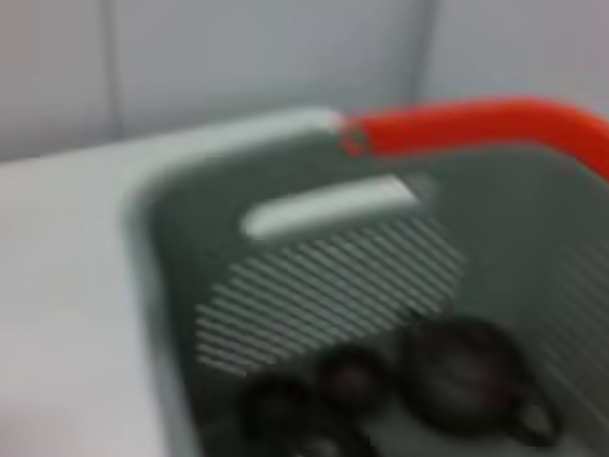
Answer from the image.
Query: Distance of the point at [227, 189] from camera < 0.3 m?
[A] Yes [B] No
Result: B
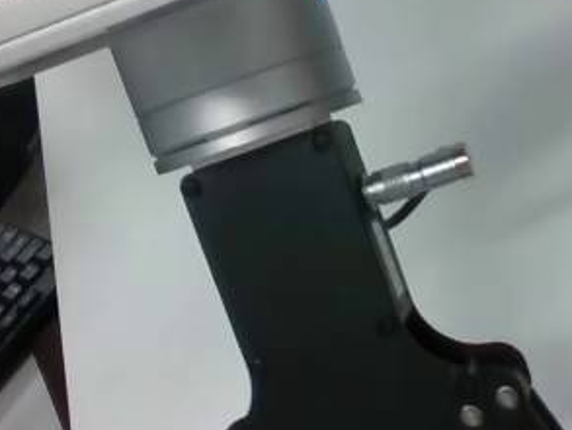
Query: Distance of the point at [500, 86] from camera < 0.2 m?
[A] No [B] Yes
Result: A
